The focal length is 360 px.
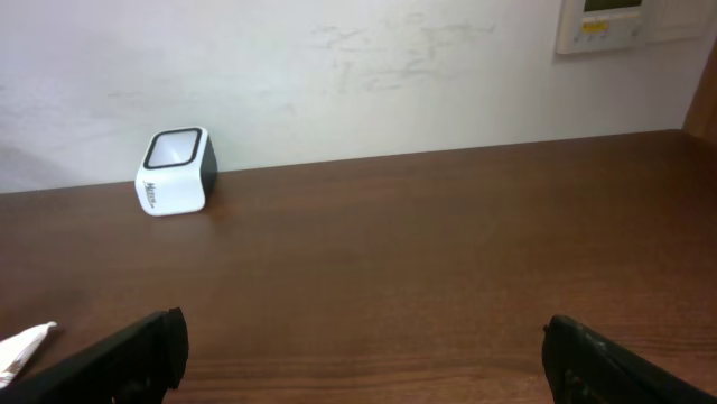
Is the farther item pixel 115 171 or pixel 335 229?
pixel 115 171

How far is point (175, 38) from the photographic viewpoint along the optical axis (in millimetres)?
531

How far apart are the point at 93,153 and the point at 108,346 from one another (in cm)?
68.5

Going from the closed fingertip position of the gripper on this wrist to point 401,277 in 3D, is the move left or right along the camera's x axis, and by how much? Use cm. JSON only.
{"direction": "right", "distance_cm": 4.6}

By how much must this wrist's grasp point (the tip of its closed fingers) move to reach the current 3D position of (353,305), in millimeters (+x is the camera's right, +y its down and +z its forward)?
(-1, 62, 239)

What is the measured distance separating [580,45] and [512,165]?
199mm

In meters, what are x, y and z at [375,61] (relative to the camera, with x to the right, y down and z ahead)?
(0.031, -0.212, 0.551)

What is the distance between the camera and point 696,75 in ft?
1.858

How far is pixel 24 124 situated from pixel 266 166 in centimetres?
39.6

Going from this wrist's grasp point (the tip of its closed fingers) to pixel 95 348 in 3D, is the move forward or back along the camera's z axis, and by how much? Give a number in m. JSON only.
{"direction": "back", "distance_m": 0.023}

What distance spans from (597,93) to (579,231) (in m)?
0.310

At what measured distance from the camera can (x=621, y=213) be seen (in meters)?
0.419

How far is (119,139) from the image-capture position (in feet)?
1.990

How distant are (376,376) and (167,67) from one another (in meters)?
0.531

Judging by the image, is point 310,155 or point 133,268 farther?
point 310,155

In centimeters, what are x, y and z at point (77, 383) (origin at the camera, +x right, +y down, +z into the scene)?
(-4.8, 3.2, 6.3)

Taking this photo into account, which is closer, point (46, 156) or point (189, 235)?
point (189, 235)

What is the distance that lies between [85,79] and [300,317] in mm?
524

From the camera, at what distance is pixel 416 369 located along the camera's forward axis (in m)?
0.271

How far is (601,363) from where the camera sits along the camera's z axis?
0.073 m

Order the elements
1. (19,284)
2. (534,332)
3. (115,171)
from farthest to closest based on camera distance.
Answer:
(115,171) → (19,284) → (534,332)

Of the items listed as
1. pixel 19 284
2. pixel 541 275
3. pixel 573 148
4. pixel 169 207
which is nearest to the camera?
pixel 541 275

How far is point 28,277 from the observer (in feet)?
1.376

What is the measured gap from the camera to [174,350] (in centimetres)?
9.3

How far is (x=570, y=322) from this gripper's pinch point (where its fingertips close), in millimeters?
53

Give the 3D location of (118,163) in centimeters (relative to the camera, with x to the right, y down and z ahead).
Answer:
(-41.3, -6.5, 62.8)

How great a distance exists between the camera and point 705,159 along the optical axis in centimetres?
51.3
